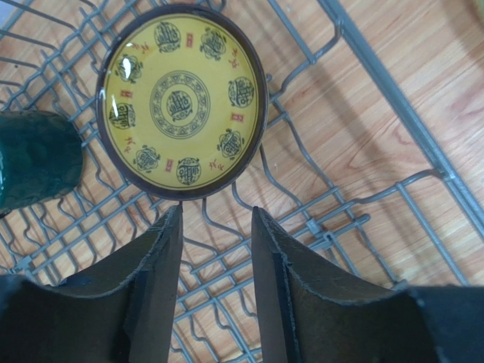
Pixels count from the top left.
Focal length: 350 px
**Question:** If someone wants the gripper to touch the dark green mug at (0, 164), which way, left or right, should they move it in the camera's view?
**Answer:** left

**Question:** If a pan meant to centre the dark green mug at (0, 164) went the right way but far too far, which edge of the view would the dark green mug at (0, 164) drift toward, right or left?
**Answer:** right

